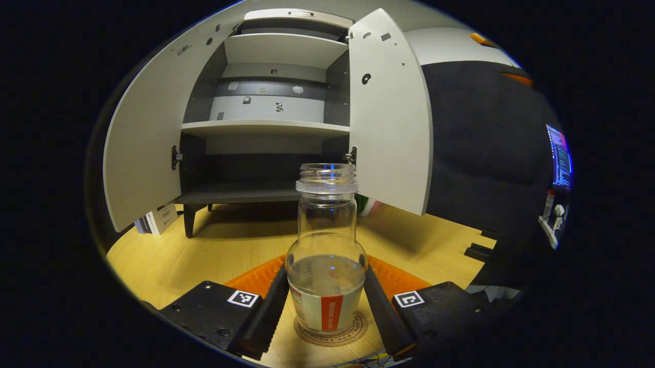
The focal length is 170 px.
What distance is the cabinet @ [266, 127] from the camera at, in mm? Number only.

364

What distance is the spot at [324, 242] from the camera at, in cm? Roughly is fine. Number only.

9

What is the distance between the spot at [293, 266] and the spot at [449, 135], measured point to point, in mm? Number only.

1144

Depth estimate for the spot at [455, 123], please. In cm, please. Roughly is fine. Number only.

77

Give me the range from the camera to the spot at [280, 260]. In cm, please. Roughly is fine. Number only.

13

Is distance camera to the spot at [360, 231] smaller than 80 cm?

yes

